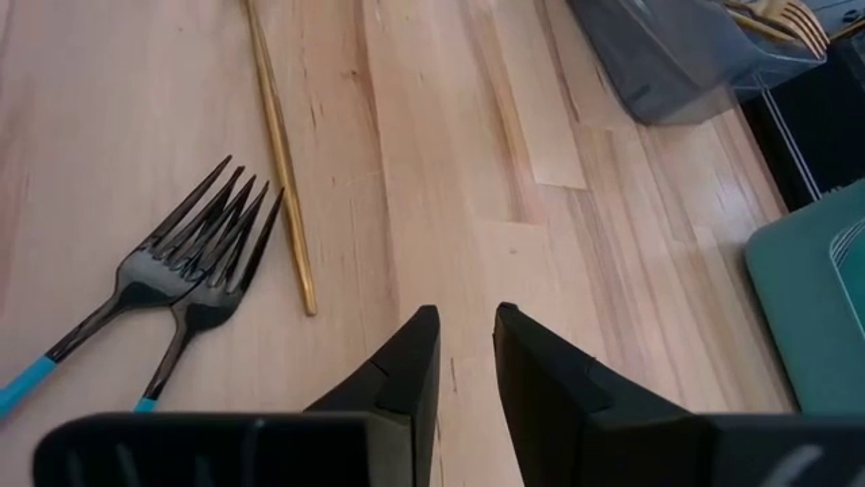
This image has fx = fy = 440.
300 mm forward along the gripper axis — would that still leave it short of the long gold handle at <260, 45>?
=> no
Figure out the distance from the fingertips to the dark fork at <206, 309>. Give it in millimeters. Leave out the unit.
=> 94
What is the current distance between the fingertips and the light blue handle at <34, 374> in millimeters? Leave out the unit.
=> 120
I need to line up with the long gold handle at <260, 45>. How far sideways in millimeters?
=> left: 88
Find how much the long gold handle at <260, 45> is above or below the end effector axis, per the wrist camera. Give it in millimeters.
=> up: 72
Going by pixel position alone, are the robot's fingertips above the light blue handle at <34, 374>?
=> yes
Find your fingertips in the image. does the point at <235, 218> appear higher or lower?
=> higher
